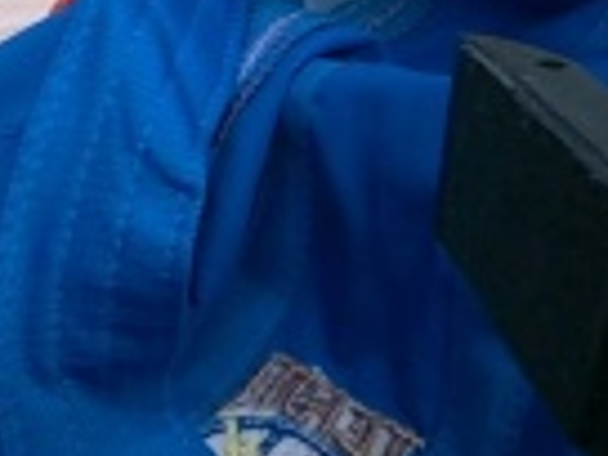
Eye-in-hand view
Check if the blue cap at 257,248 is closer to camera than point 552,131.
No.

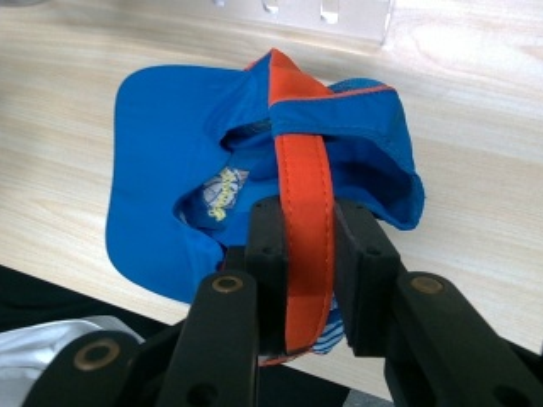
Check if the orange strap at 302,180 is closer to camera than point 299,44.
Yes.

